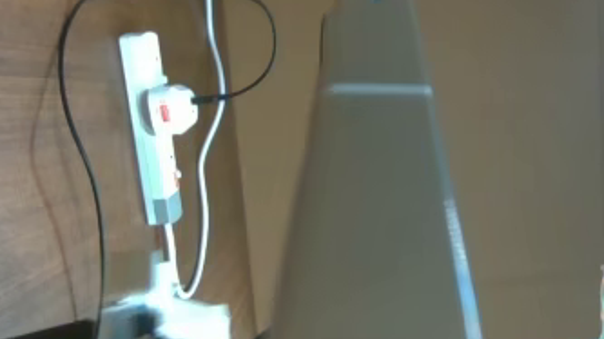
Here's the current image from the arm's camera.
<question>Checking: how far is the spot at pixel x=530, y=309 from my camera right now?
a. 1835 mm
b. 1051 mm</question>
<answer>b.</answer>
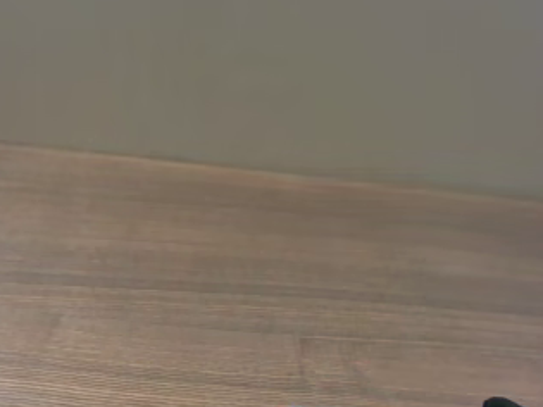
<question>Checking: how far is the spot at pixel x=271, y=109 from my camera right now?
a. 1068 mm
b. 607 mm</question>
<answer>b.</answer>
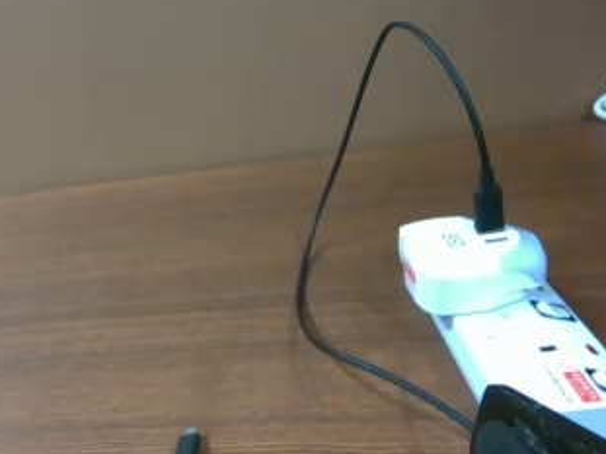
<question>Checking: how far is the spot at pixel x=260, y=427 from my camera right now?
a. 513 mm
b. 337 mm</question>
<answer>b.</answer>
